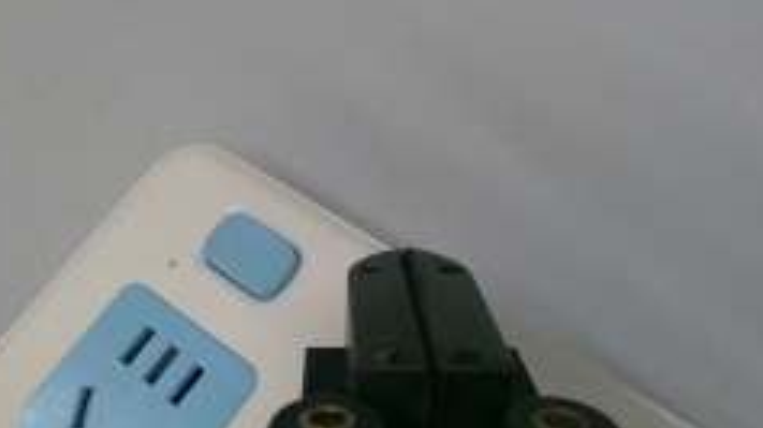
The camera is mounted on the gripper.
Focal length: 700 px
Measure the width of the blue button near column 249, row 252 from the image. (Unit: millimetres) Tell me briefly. Around 12 mm across.
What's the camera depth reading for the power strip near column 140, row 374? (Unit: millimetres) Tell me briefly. 124 mm from the camera.
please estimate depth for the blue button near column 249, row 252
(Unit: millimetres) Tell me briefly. I'd estimate 129 mm.
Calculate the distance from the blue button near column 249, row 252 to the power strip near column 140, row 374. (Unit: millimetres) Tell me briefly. I'd say 29 mm.
